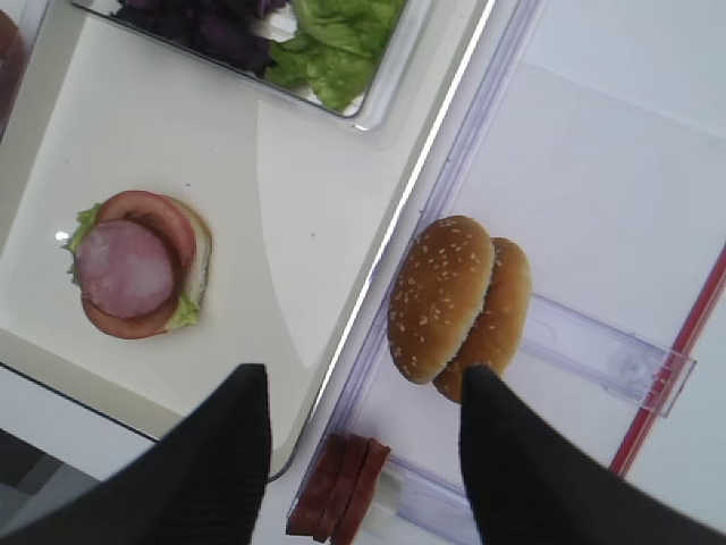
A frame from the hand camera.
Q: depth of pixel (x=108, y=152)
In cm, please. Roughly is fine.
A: about 37 cm
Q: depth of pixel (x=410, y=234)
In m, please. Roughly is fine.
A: about 0.34 m
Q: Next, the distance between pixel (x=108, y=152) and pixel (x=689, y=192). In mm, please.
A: about 360 mm
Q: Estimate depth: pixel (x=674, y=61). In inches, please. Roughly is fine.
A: about 12 in
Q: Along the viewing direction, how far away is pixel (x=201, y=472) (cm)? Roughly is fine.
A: about 8 cm
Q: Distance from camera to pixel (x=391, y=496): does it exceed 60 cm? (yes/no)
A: no
